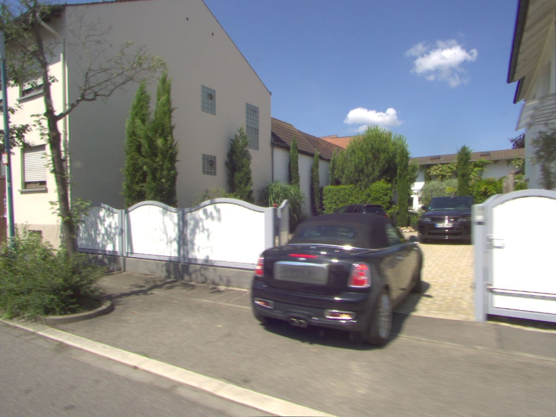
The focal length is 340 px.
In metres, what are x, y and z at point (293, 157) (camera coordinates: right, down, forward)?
(0.84, -2.61, 18.26)

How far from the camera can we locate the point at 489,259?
168 inches

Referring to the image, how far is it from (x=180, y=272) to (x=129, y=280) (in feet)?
3.50

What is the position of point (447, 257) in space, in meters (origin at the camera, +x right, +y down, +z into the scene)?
(4.60, 1.28, 9.11)

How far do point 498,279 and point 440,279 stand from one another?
262 cm

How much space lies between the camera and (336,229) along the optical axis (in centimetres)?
456

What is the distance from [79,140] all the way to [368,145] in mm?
16414

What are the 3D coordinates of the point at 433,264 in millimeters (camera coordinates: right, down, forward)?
(3878, 1336, 8332)

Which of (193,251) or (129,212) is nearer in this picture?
(193,251)

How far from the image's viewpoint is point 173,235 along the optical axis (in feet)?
24.3

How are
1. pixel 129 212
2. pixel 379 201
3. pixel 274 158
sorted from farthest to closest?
1. pixel 379 201
2. pixel 274 158
3. pixel 129 212

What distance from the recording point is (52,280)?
4.94 meters

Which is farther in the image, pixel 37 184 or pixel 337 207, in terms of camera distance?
pixel 337 207

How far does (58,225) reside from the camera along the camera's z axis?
32.5ft

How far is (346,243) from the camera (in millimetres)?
4138

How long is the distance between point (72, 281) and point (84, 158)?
19.3 ft

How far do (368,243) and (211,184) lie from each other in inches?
419

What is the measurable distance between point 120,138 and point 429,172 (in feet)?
79.7

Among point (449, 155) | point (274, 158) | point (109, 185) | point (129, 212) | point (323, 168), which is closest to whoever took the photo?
point (129, 212)

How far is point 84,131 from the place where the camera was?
32.6 feet

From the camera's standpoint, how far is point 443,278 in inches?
268

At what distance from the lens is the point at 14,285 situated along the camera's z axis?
516cm

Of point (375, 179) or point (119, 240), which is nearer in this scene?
point (119, 240)
